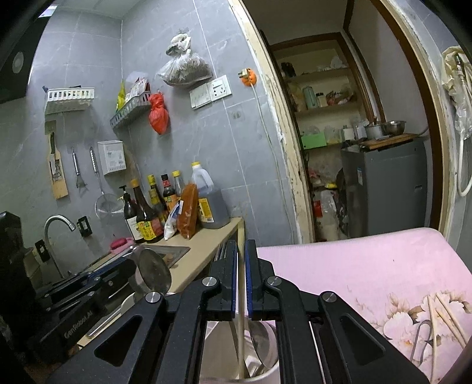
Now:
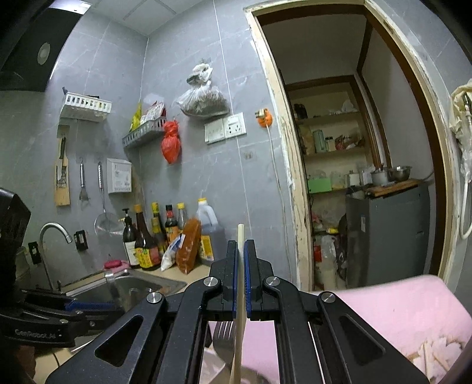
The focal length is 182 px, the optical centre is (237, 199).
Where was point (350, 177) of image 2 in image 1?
[345, 132]
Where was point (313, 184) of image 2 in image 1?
[307, 140]
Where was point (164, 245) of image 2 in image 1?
[164, 215]
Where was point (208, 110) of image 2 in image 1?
[190, 77]
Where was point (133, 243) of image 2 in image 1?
[135, 218]
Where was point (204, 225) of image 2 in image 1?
[201, 188]
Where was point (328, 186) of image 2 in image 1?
[323, 141]
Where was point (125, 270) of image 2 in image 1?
[131, 247]
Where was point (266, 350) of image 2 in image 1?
hidden
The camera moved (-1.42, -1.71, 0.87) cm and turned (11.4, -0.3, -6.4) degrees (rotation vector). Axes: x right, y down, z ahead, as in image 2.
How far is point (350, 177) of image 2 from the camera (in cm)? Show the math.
In image 1: (345, 132)
Lens distortion: too large to triangulate
Estimated depth ~ 152.6 cm
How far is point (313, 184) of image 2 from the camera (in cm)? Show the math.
In image 1: (307, 140)
Lens distortion: too large to triangulate
Estimated depth ~ 162.8 cm
